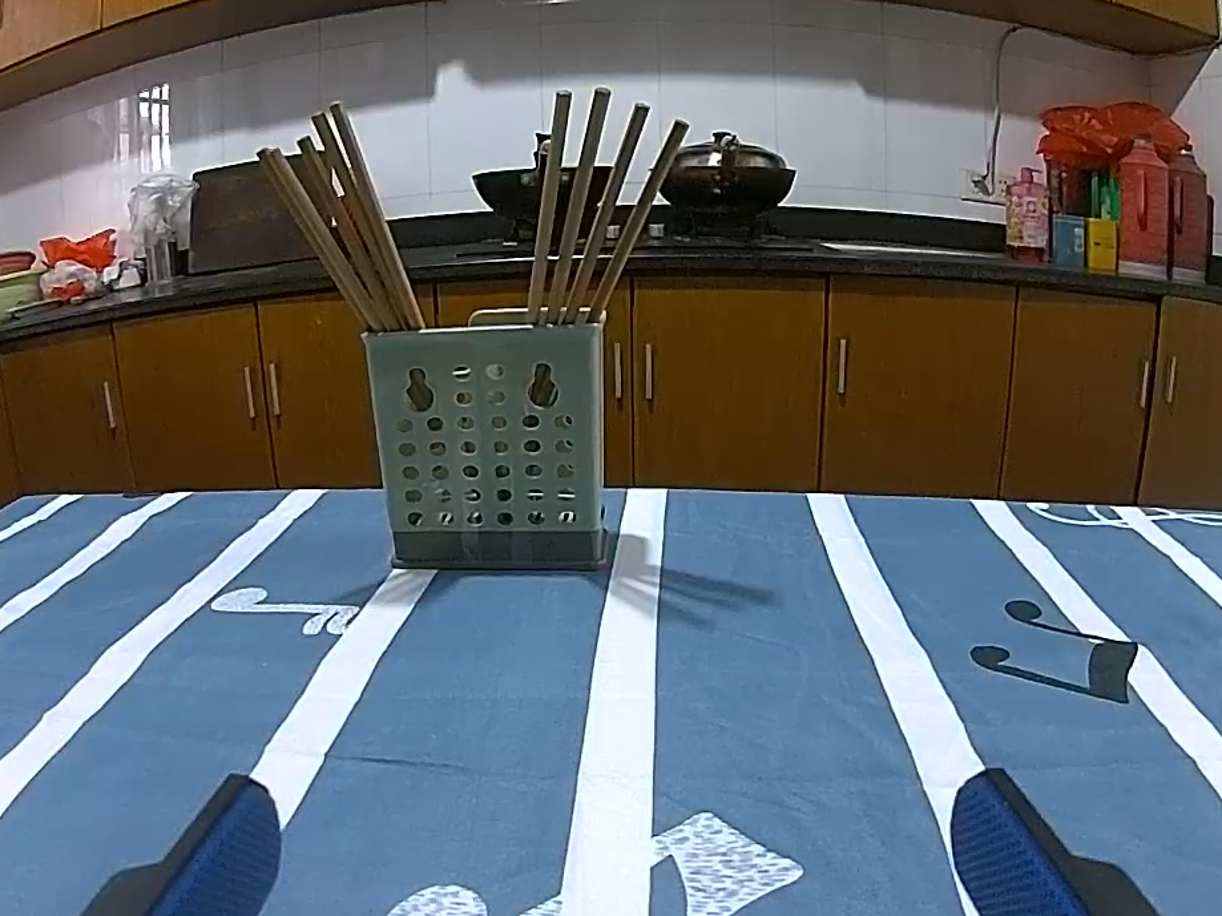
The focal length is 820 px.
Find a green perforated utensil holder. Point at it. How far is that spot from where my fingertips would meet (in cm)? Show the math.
Where the fingertips would meet: pixel (624, 782), depth: about 12.9 cm
Green perforated utensil holder: pixel (491, 436), depth: about 45.2 cm
Ahead = object depth - fingertip depth = 45.2 - 12.9 = 32.3 cm
Right of the fingertips: about -7.2 cm
Down from the fingertips: about -10.4 cm
Straight-line distance = sqrt(ahead^2 + right^2 + down^2) = sqrt(32.3^2 + (-7.2)^2 + (-10.4)^2) = 34.7 cm
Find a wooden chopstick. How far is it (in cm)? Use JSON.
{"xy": [595, 239], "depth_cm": 40.0}
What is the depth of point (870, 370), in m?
1.564
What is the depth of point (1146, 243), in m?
1.606
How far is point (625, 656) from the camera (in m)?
0.389
